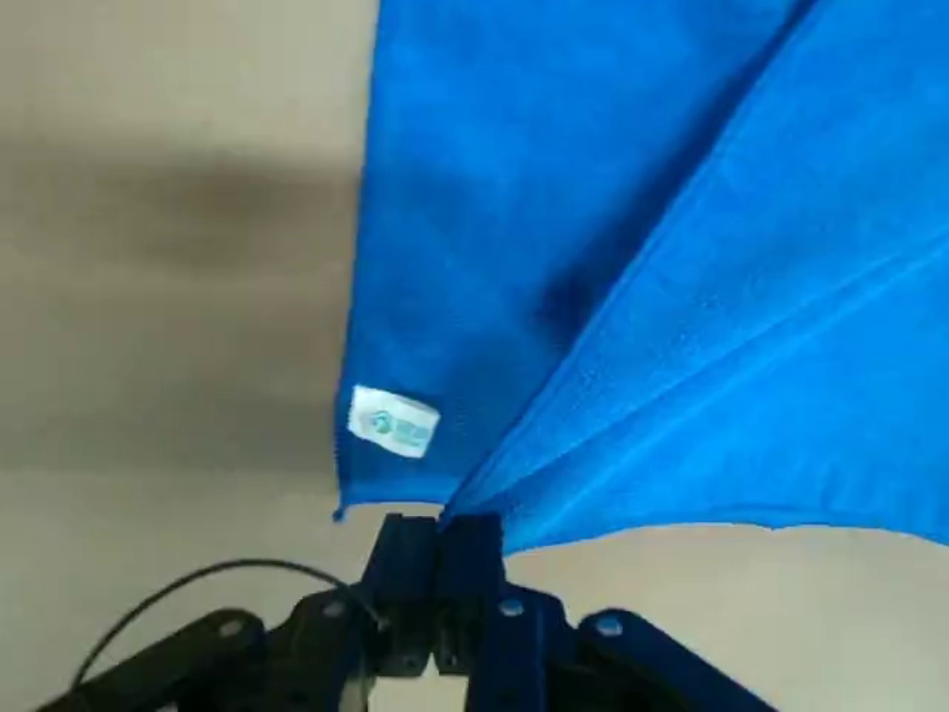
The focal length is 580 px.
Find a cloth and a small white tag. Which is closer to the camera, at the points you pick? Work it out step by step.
Cloth: pixel (593, 193), depth ≈ 20.3 cm
Small white tag: pixel (392, 426), depth ≈ 22.5 cm
Depths: 20.3 < 22.5
Closer: cloth
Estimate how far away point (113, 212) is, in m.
0.181
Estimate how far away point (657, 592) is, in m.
0.307
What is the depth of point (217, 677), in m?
0.089
